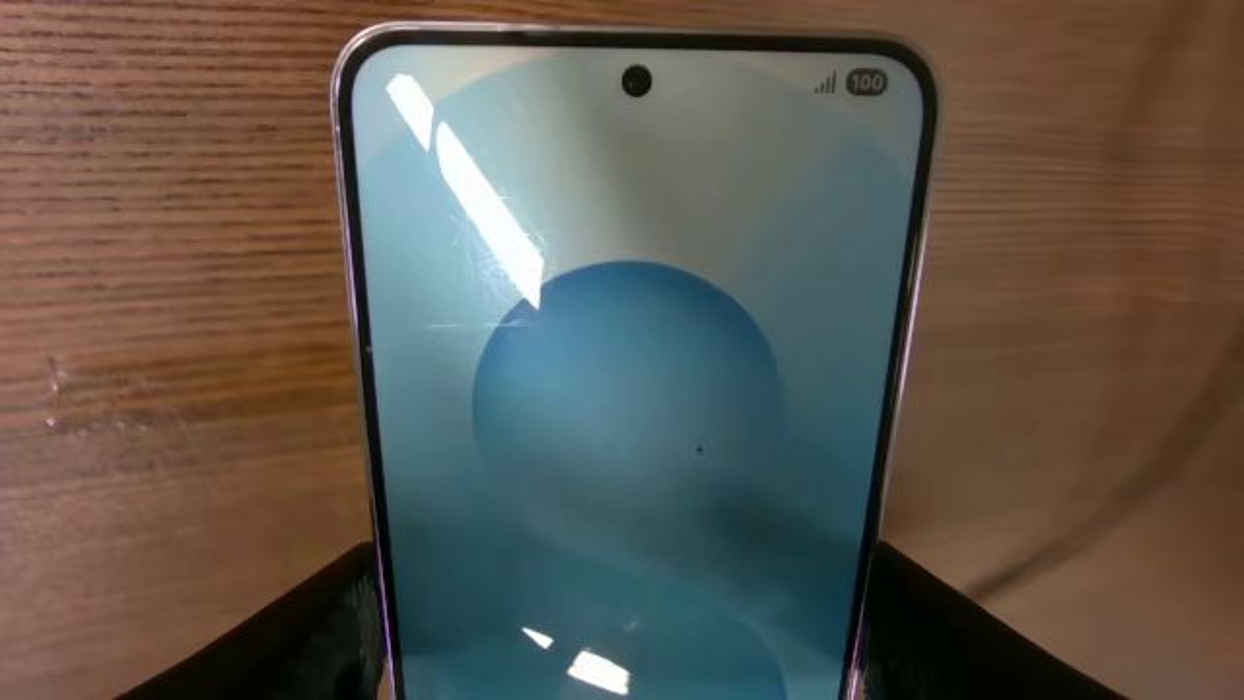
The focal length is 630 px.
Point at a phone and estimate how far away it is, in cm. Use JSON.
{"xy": [632, 195], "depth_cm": 7.4}
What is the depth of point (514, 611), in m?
0.091
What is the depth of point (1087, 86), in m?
0.178
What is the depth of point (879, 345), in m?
0.079
